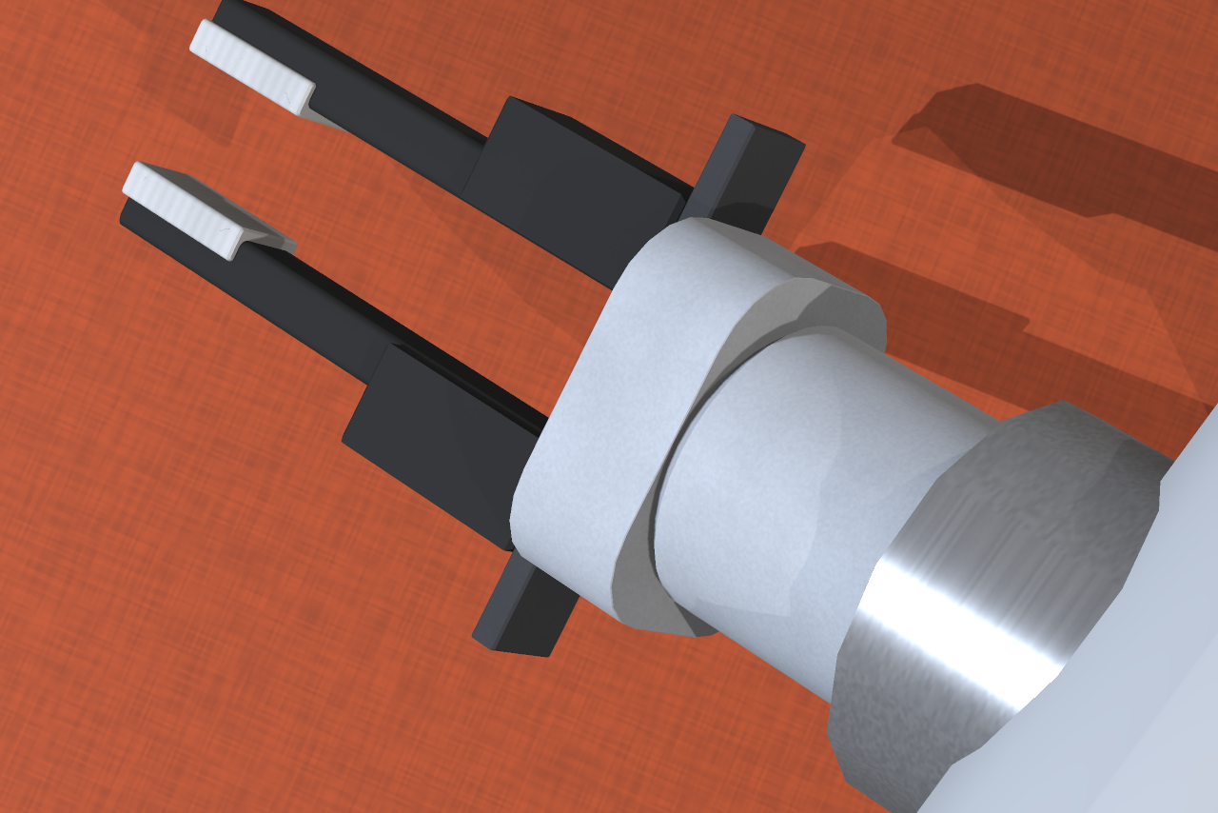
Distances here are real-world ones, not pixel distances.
1. Please estimate how far the point at column 832, row 313 lies from the point at column 204, row 228.
~5.4 in
2. Looking at this photo, what's the depth of the point at column 733, row 621?
~25.7 in
3. Can you tell how far the point at column 134, row 201 is from the camera?
~29.5 in
4. How far do you reckon the point at column 961, row 766 is from the point at column 195, row 196?
~8.6 in
5. distance camera the point at column 961, row 766
~23.8 in
6. What is the depth value of the point at column 195, row 196?
~29.2 in
7. Of the point at column 56, row 516 and the point at column 832, row 313, which has the smaller depth?
the point at column 832, row 313
